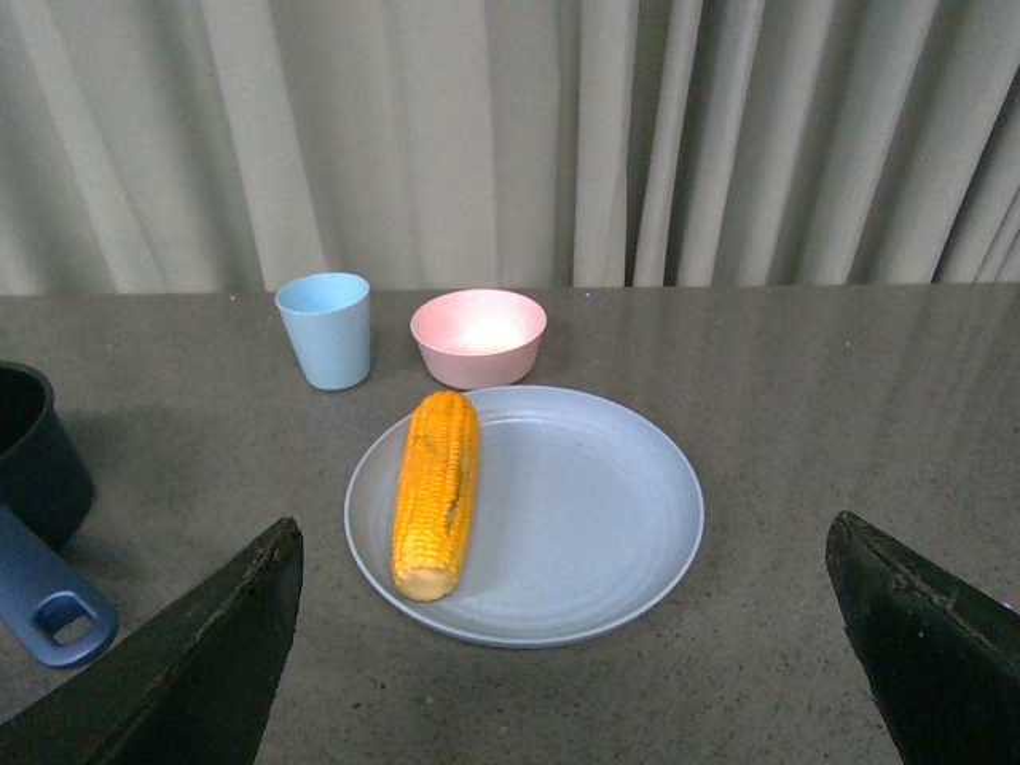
**How wide is the corn near (439,493) where the fingers would close on it? Measure in m. Tell me briefly.**
Maybe 0.046m.

**Please tell me the depth of the plate near (590,510) as seen from the camera. Measure in m. Answer in a sentence.**
The plate near (590,510) sits about 0.417m away.

**Estimate depth: the corn near (439,493). Measure in m. Tell me briefly.**
0.373m or so.

